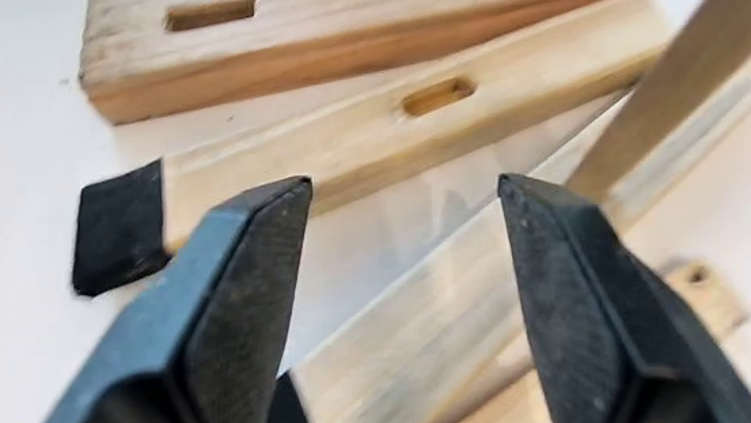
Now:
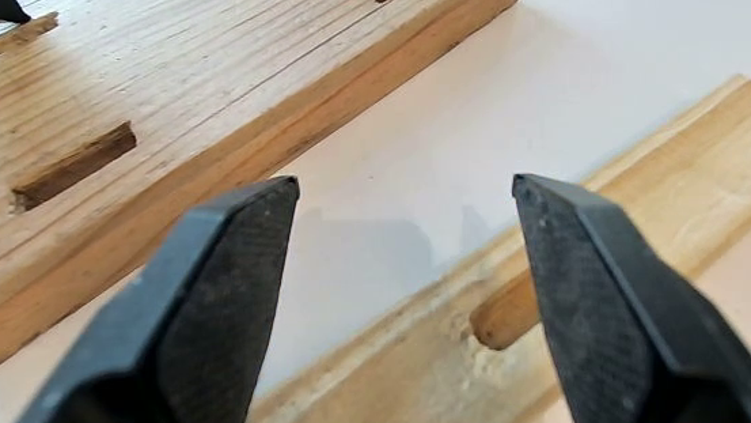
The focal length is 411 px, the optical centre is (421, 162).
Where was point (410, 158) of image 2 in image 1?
hidden
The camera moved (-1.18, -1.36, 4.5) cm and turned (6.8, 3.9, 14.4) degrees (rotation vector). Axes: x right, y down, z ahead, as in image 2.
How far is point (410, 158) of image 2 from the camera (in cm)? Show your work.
Same point in image 1: hidden, so can't triangulate
Estimated depth ~ 14.7 cm
